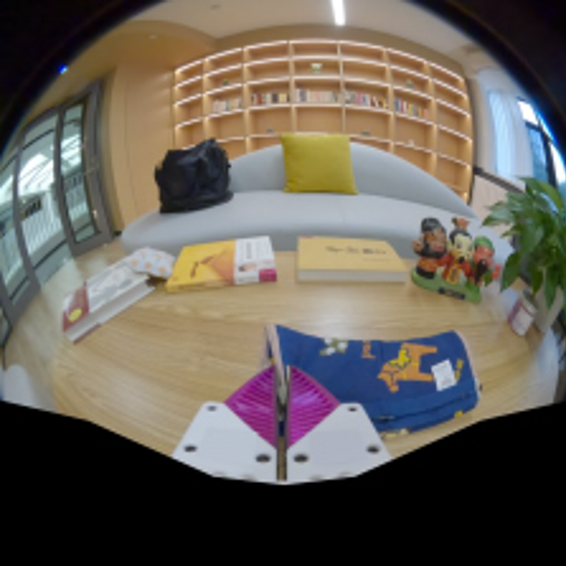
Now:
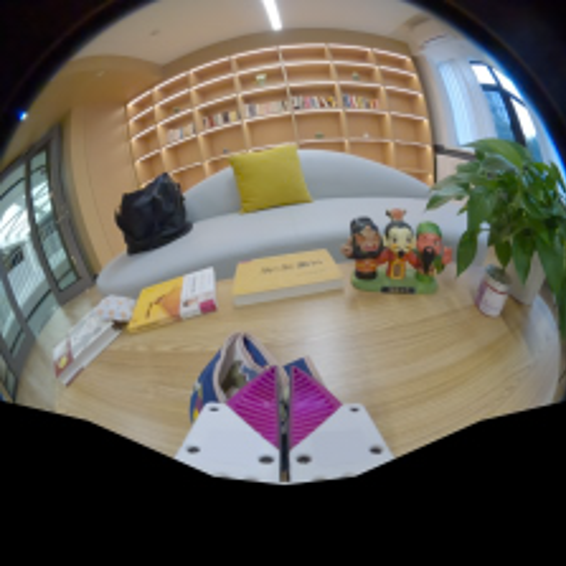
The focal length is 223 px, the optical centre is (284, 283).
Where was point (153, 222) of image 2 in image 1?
[195, 184]
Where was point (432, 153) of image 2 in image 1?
[471, 173]
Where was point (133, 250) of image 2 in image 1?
[166, 209]
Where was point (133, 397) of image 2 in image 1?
[167, 365]
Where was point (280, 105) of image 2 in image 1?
[331, 96]
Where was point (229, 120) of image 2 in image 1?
[278, 101]
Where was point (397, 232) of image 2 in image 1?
[461, 239]
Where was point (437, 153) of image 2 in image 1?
[476, 174]
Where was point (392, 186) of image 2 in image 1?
[434, 196]
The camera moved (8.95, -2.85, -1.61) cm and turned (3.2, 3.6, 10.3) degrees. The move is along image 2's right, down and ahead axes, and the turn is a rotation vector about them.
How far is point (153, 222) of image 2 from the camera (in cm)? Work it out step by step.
Same point in image 1: (195, 184)
Lens distortion: too large to triangulate
Estimated depth ≈ 88.9 cm
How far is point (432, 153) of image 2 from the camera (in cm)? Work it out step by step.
Same point in image 1: (471, 173)
Lens distortion: too large to triangulate
Estimated depth ≈ 200.1 cm
